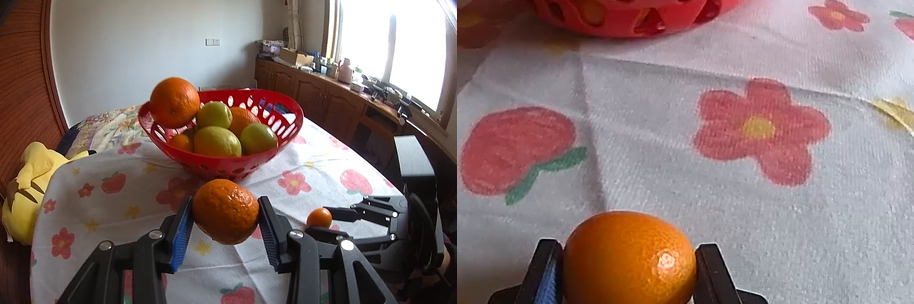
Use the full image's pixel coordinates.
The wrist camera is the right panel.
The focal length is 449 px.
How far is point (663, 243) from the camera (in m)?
0.108
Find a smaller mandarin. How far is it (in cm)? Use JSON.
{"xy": [630, 270], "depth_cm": 10.3}
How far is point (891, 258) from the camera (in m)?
0.126
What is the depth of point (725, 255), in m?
0.135
